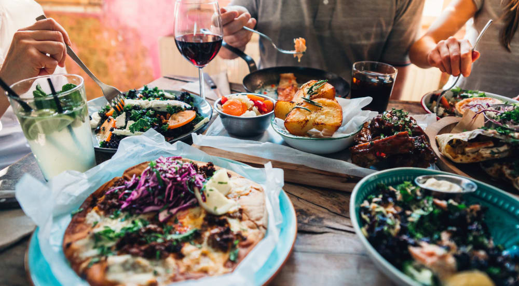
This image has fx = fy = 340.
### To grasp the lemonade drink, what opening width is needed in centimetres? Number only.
8.5

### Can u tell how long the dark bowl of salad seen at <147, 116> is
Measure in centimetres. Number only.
21.2

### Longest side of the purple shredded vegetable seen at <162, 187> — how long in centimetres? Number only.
12.0

